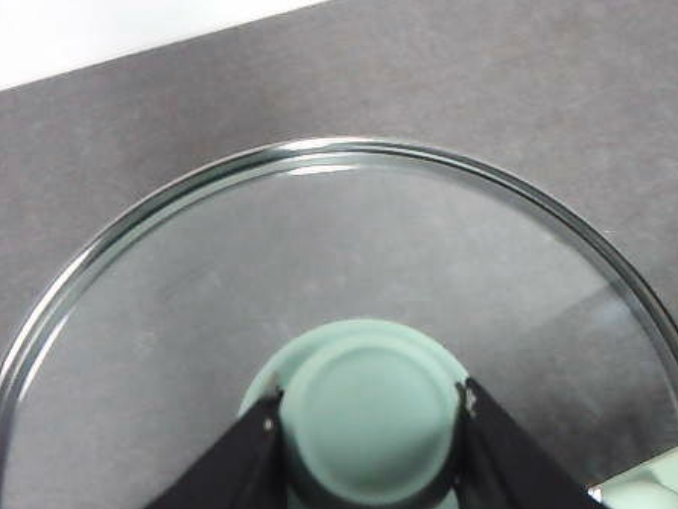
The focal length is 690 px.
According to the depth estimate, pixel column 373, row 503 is 10cm from the camera.
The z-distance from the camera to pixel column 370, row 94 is 48cm.
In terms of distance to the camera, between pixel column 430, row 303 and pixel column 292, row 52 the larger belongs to pixel column 292, row 52.
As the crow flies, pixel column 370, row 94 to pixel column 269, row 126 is 7cm.
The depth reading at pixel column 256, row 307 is 41cm.
